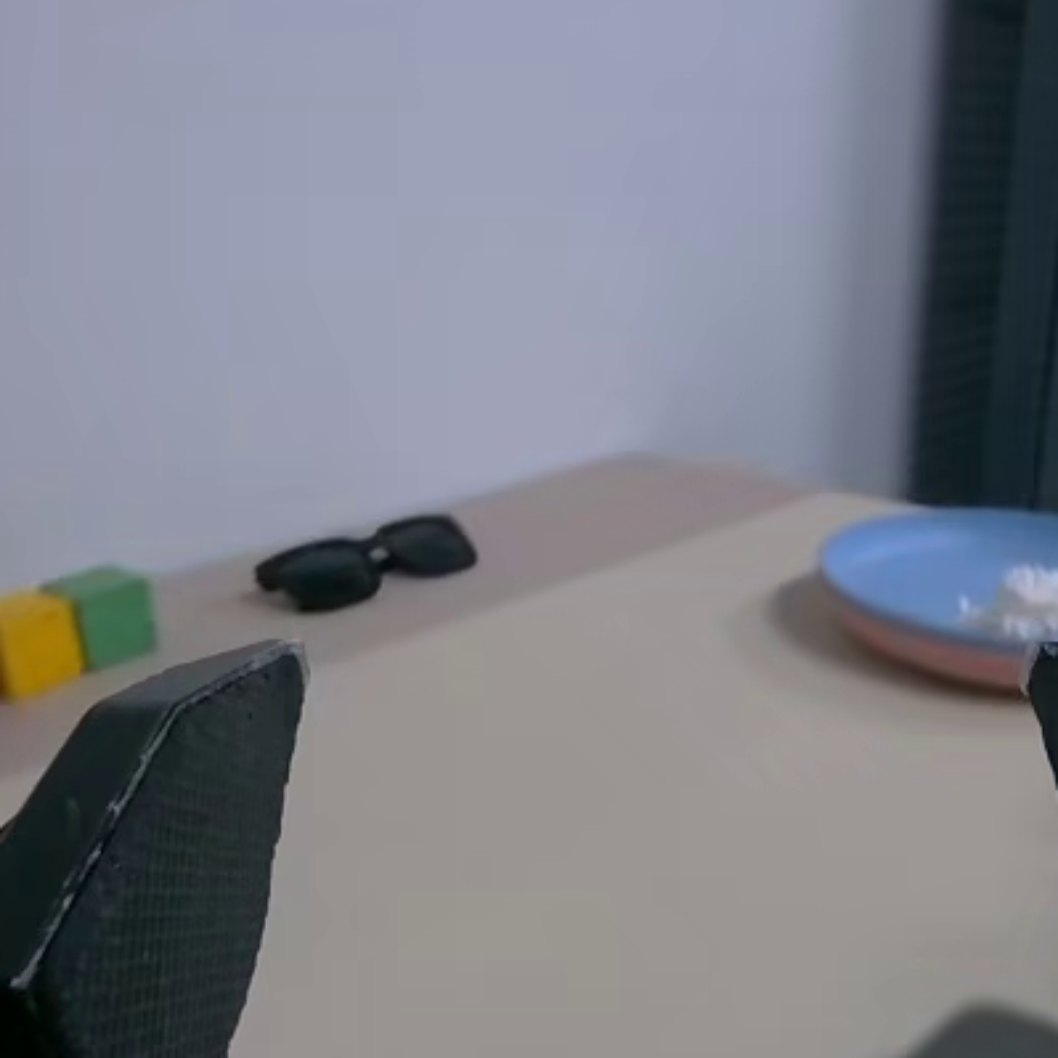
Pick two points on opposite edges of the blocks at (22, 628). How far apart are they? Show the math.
Actual size ≈ 5.0 cm
Edge pixels: (9, 596), (46, 689)
Size in the image = sqrt((46 - 9)^2 + (689 - 596)^2) = 100 px
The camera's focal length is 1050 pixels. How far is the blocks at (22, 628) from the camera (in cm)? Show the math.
Distance = focal length * actual size / size in the image = 1050 * 5.0 / 100 = 52.5 cm
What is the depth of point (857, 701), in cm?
45.8
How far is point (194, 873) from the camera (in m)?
0.075
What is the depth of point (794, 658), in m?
0.502
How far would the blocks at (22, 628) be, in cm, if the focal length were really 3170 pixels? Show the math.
Distance = focal length * actual size / size in the image = 3170 * 5.0 / 100 = 158.5 cm
